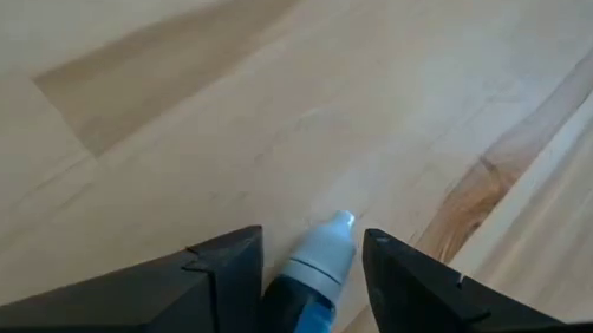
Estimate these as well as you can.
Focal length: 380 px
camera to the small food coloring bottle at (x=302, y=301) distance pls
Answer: ~8.9 cm.
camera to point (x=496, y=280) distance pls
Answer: ~11.0 cm.
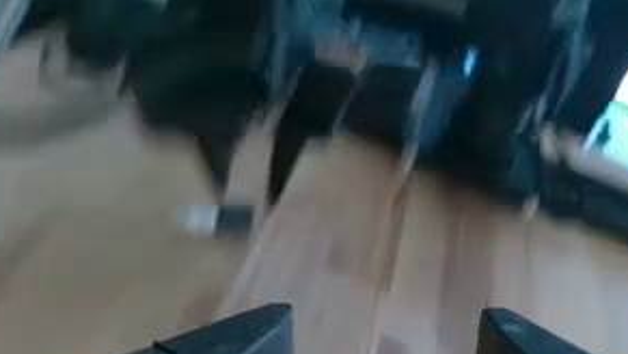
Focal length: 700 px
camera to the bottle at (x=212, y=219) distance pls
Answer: ~42.9 cm.
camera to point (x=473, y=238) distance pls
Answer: ~50.9 cm.
